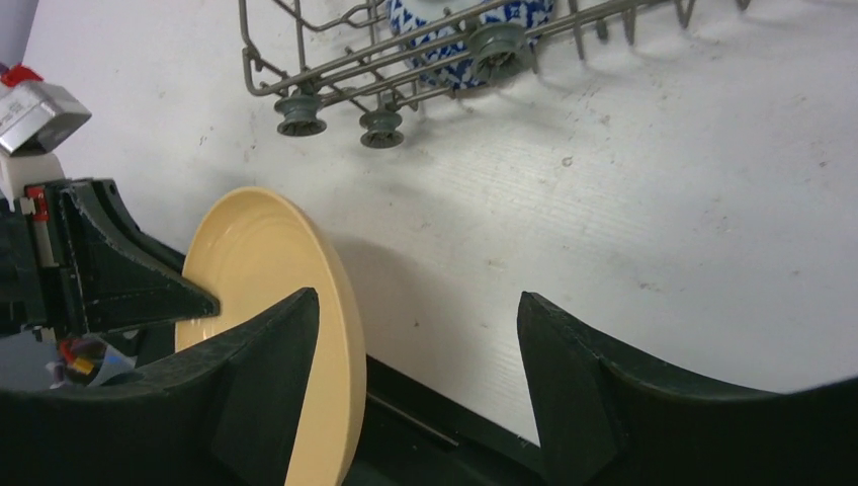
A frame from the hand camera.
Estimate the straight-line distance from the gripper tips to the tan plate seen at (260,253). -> about 185 mm
